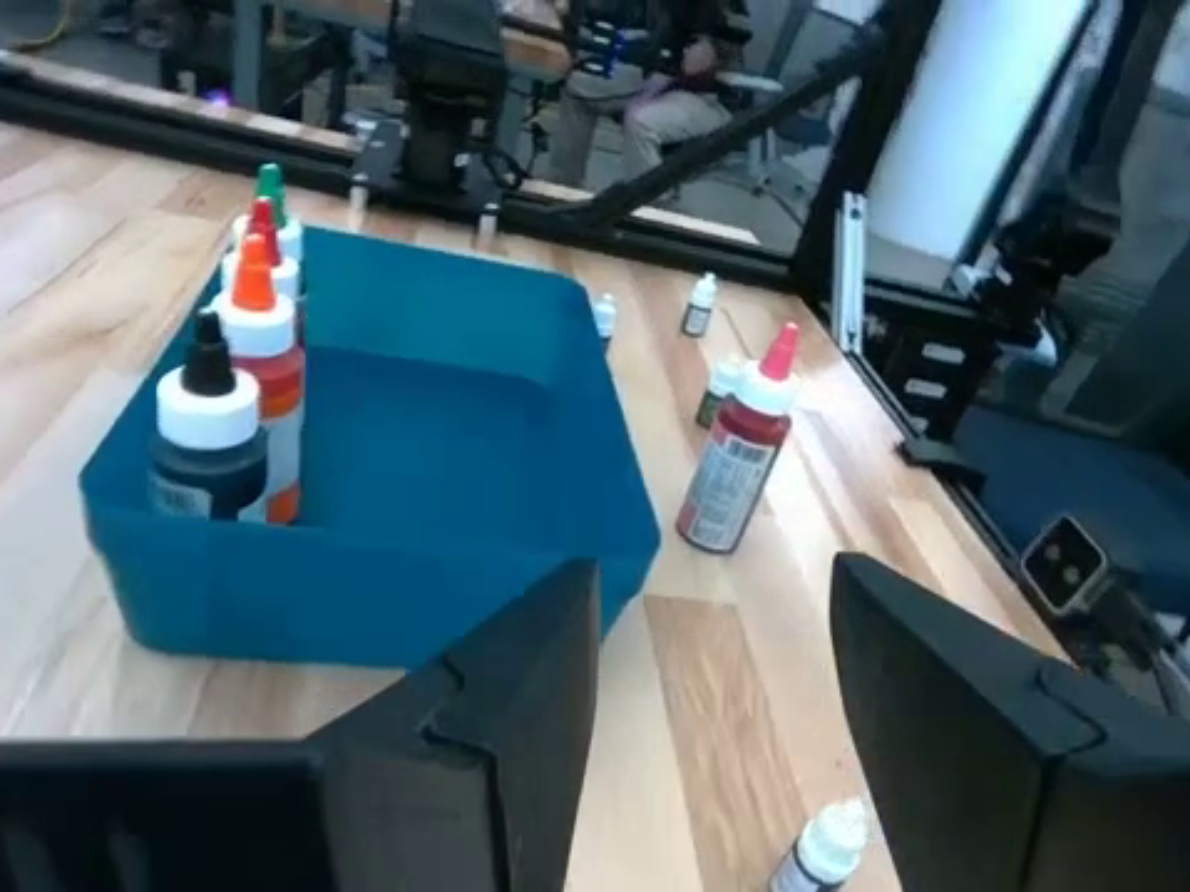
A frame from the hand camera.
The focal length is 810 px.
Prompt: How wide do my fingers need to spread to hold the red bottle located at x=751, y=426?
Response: Approximately 3.4 centimetres

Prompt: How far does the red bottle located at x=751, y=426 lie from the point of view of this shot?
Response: Approximately 37.3 centimetres

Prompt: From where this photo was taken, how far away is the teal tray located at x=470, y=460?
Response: Approximately 42.1 centimetres

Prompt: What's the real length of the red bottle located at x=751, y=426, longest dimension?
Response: Approximately 11.9 centimetres

